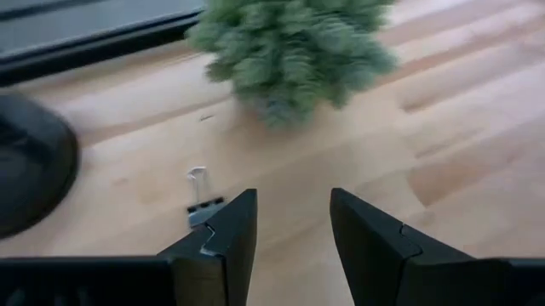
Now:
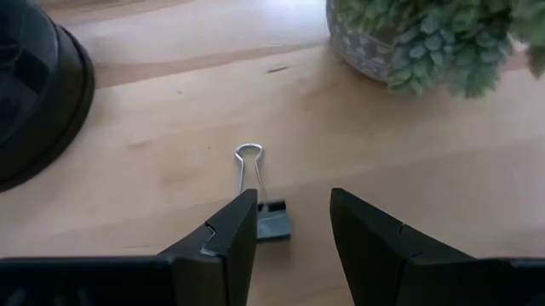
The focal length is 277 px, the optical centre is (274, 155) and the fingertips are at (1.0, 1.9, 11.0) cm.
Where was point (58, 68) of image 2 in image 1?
[54, 142]
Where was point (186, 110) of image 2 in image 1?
[149, 153]
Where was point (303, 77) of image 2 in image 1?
[223, 120]
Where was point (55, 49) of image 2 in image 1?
[53, 129]
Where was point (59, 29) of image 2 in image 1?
[49, 113]
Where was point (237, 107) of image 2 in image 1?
[184, 146]
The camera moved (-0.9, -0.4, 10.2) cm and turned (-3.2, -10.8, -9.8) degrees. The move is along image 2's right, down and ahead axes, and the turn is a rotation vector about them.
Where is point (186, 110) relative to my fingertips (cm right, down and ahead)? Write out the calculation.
In image 1: (149, 153)
Lens distortion: small
With the camera's turn undone = (149, 153) rotated by (3.2, 10.8, 9.8) degrees = (210, 122)
Disparity in x = 210 - 186 = 24 px
Pixels from centre = 210 - 274 = -64 px
Depth = (focal length · move right - pixels from centre · move ahead) / disparity = (277 · (-0.9) - (-64) · 10.2) / 24 = (-249.3 - (-652.8)) / 24 = 403.5 / 24 = 16.8 cm
Right of the camera = (x - centre x) · depth / focal length = (186 - 274) · 16.8 / 277 = -5.3 cm
Down from the camera = (y - centre y) · depth / focal length = (110 - 155) · 16.8 / 277 = -2.7 cm
Offset = (right, down, depth) - fingertips = (-5.3, -2.7, 16.8) - (1.0, 1.9, 11.0) = (-6.3, -4.6, 5.8) cm
Would closing now pinch that exact spot? no
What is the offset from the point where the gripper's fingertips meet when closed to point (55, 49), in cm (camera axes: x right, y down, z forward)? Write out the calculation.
In image 1: (53, 129)
Lens distortion: small
With the camera's turn undone = (53, 129) rotated by (3.2, 10.8, 9.8) degrees = (134, 88)
Disparity in x = 134 - 55 = 79 px
Pixels from centre = 134 - 274 = -140 px
Depth = (focal length · move right - pixels from centre · move ahead) / disparity = (277 · (-0.9) - (-140) · 10.2) / 79 = (-249.3 - (-1428)) / 79 = 1178.7 / 79 = 14.9 cm
Right of the camera ≈ -11.9 cm
Down from the camera ≈ -5.8 cm
Offset = (right, down, depth) - fingertips = (-11.9, -5.8, 14.9) - (1.0, 1.9, 11.0) = (-12.9, -7.7, 3.9) cm
Would closing now pinch that exact spot? no
